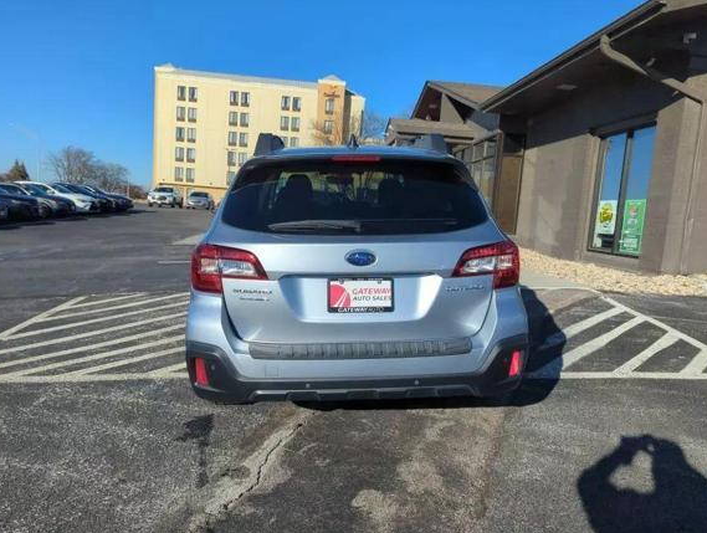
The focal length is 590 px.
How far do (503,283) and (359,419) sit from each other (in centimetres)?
137

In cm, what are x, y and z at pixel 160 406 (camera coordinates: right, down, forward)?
(-134, 98, 410)

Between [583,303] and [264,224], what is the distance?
600 centimetres

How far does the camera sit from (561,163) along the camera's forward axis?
576 inches

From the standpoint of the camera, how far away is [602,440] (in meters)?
3.62

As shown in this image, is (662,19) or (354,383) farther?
(662,19)

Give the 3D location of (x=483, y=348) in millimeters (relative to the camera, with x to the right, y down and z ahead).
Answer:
(701, 440, 3138)

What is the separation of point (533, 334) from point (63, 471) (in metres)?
4.61

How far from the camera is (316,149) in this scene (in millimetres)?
3725

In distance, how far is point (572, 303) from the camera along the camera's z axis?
789 centimetres

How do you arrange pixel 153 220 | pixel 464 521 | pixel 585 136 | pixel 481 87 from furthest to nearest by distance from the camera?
1. pixel 153 220
2. pixel 481 87
3. pixel 585 136
4. pixel 464 521

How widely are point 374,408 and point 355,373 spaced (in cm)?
110

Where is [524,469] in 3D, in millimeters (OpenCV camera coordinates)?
(951, 1122, 3224)

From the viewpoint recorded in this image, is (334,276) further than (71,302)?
No

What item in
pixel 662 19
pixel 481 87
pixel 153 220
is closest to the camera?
pixel 662 19

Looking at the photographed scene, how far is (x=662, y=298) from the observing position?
855cm

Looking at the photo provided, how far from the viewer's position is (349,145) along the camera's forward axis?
3.96 metres

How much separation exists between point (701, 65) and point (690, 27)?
66 centimetres

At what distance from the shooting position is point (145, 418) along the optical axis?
3.91 meters

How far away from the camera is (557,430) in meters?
3.76

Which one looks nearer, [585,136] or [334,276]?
[334,276]

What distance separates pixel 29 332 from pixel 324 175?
4.55 metres

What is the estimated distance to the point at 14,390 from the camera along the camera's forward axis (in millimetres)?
4450
